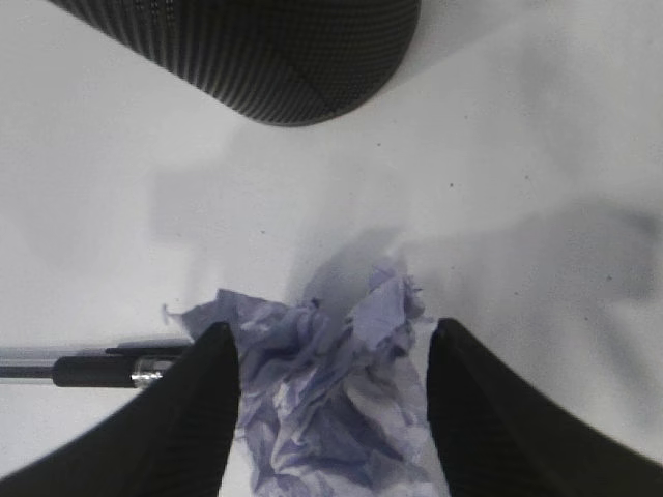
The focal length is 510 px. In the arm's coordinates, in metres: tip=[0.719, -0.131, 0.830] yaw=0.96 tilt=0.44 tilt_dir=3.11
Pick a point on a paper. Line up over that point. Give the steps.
Paper: at (332, 415)
Going straight down, the gripper lands at: (357, 300)
Error right in the picture ≈ -0.002 m
Error up in the picture ≈ -0.026 m
Picture right, in the arm's axes = (cos(yaw), sin(yaw)) = (cos(0.96), sin(0.96)) = (0.574, 0.819)
Picture up, in the arm's axes = (-sin(yaw), cos(yaw)) = (-0.819, 0.574)
Move = error right × picture right + error up × picture up = -0.002 × (0.574, 0.819) + (-0.026) × (-0.819, 0.574) = (0.020, -0.017) m
New position = tip + move = (0.719, -0.131) + (0.020, -0.017) = (0.739, -0.148) m
Length of the move = √(0.020² + (-0.017)²) = 0.026 m
Already lined up (within 0.02 m)? 0.026 ≥ 0.02, so no
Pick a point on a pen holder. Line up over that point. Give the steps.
Pen holder: at (260, 53)
Going straight down, the gripper lands at: (357, 300)
Error right in the picture ≈ -0.011 m
Error up in the picture ≈ 0.062 m
Picture right, in the arm's axes = (cos(yaw), sin(yaw)) = (cos(0.96), sin(0.96)) = (0.574, 0.819)
Picture up, in the arm's axes = (-sin(yaw), cos(yaw)) = (-0.819, 0.574)
Move = error right × picture right + error up × picture up = -0.011 × (0.574, 0.819) + 0.062 × (-0.819, 0.574) = (-0.057, 0.027) m
New position = tip + move = (0.719, -0.131) + (-0.057, 0.027) = (0.662, -0.104) m
Length of the move = √((-0.057)² + 0.027²) = 0.063 m
Already lined up (within 0.02 m)? 0.063 ≥ 0.02, so no
